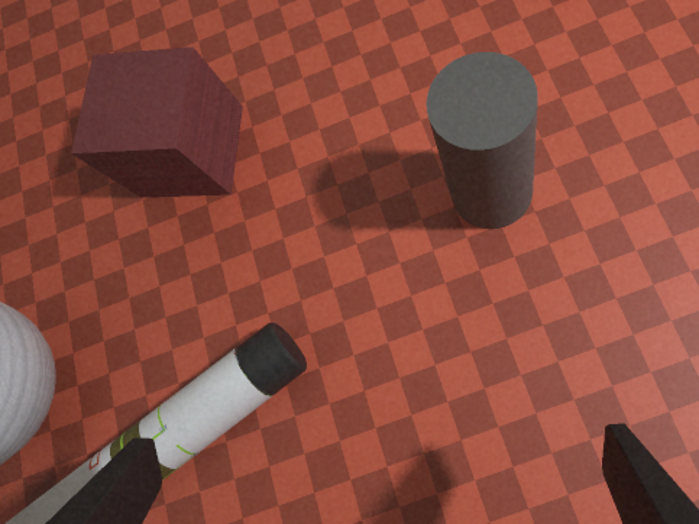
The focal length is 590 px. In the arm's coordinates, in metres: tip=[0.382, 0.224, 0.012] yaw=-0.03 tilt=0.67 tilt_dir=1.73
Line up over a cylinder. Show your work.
Cylinder: at (485, 136)
Going straight down, the gripper lands at: (424, 447)
Offset right in the image ≈ 0.025 m
Offset up in the image ≈ 0.070 m
Image right, in the arm's axes = (cos(yaw), sin(yaw)) = (cos(-0.03), sin(-0.03)) = (1.000, -0.030)
Image up, in the arm's axes = (-sin(yaw), cos(yaw)) = (0.030, 1.000)
Move = offset right × image right + offset up × image up = 0.025 × (1.000, -0.030) + 0.070 × (0.030, 1.000) = (0.027, 0.069) m
Target = tip + move = (0.382, 0.224) + (0.027, 0.069) = (0.409, 0.293) m
Length of the move = √(0.027² + 0.069²) = 0.074 m
Lined up already (within 0.02 m)? 0.074 ≥ 0.02, so no
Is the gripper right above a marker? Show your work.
Marker: at (170, 432)
Going straight down, the gripper lands at: (424, 447)
Offset right in the image ≈ -0.071 m
Offset up in the image ≈ 0.006 m
Image right, in the arm's axes = (cos(yaw), sin(yaw)) = (cos(-0.03), sin(-0.03)) = (1.000, -0.030)
Image up, in the arm's axes = (-sin(yaw), cos(yaw)) = (0.030, 1.000)
Move = offset right × image right + offset up × image up = -0.071 × (1.000, -0.030) + 0.006 × (0.030, 1.000) = (-0.071, 0.008) m
Target = tip + move = (0.382, 0.224) + (-0.071, 0.008) = (0.311, 0.232) m
Length of the move = √((-0.071)² + 0.008²) = 0.071 m
Lined up (within 0.02 m)? 0.071 ≥ 0.02, so no
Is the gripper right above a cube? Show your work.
Cube: at (159, 123)
Going straight down, the gripper lands at: (424, 447)
Offset right in the image ≈ -0.074 m
Offset up in the image ≈ 0.097 m
Image right, in the arm's axes = (cos(yaw), sin(yaw)) = (cos(-0.03), sin(-0.03)) = (1.000, -0.030)
Image up, in the arm's axes = (-sin(yaw), cos(yaw)) = (0.030, 1.000)
Move = offset right × image right + offset up × image up = -0.074 × (1.000, -0.030) + 0.097 × (0.030, 1.000) = (-0.071, 0.099) m
Target = tip + move = (0.382, 0.224) + (-0.071, 0.099) = (0.311, 0.323) m
Length of the move = √((-0.071)² + 0.099²) = 0.122 m
Lined up (within 0.02 m)? 0.122 ≥ 0.02, so no
